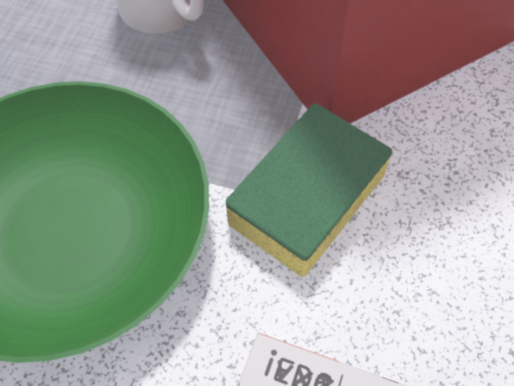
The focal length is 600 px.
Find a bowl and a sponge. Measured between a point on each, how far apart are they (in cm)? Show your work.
Bowl: at (91, 215), depth ≈ 40.5 cm
Sponge: at (307, 188), depth ≈ 38.1 cm
Gap in the image plane ≈ 14.4 cm
Depth gap = 40.5 - 38.1 = 2.4 cm
Total distance = √(gap in the image plane² + depth gap²) = √(14.4² + 2.4²) = 14.6 cm
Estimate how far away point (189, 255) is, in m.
0.36
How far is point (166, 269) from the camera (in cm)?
36.8
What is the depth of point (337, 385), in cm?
29.2
